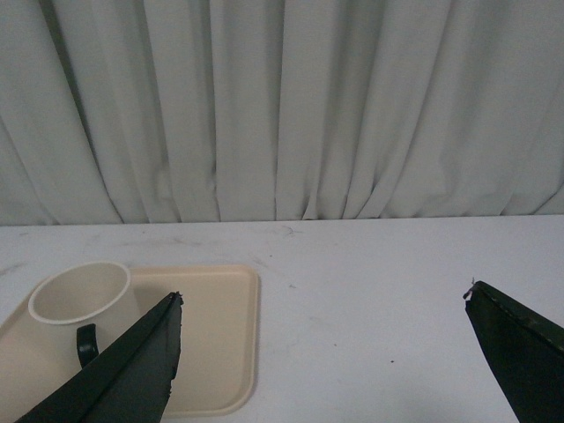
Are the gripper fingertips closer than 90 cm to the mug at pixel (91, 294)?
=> yes
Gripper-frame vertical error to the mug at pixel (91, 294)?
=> down: 21.7 cm
